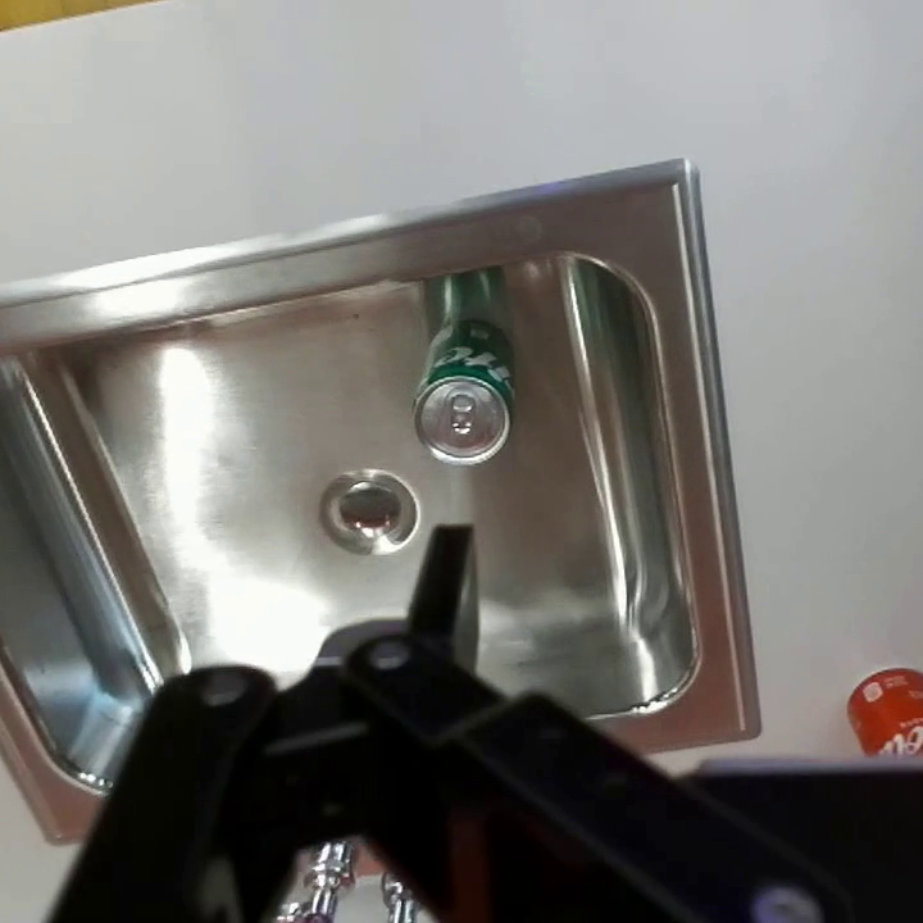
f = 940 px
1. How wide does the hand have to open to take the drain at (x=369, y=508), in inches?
roughly 2.6 in
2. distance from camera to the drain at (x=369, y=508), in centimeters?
roughly 64.5 cm
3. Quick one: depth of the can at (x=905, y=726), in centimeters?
roughly 57.2 cm
